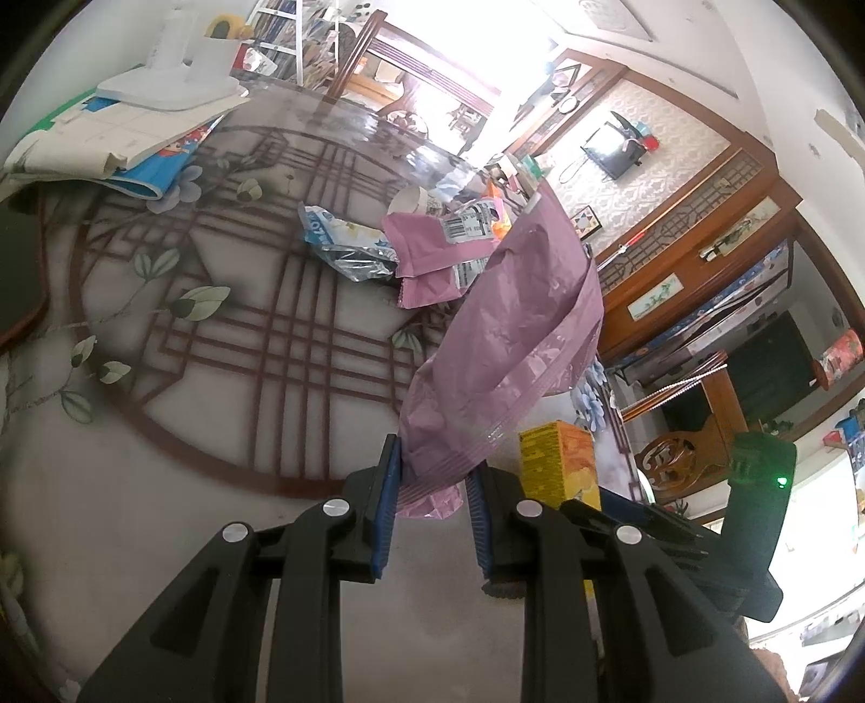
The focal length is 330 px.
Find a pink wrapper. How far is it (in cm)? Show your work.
Pixel: (502, 346)
Edges: (446, 332), (544, 395)
Size in pixels = √((544 − 446)² + (395 − 332)²) = 117 px
True size ≈ 3.4 cm
Depth = focal length × true size ÷ size in pixels = 330 × 3.4 ÷ 117 = 9.6 cm
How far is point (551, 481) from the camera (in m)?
0.199
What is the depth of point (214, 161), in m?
0.223
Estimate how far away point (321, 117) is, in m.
0.385
